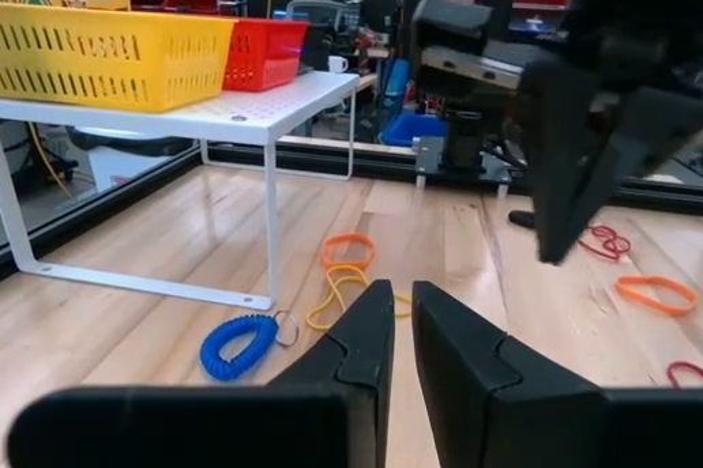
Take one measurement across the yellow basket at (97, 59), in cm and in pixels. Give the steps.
Real span ≈ 5.8 cm
Edges: (75, 104), (81, 10)
Apparent span = √((81 − 75)² + (104 − 10)²) = 94 px
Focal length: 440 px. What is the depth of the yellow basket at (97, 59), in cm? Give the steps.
Distance from the camera = focal length × real span ÷ apparent span = 440 × 5.8 ÷ 94 = 27.1 cm
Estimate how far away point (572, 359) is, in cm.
29.6
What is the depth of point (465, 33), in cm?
18.8
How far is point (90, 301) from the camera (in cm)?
32.1
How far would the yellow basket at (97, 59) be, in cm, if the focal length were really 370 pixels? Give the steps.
Distance from the camera = focal length × real span ÷ apparent span = 370 × 5.8 ÷ 94 = 22.8 cm
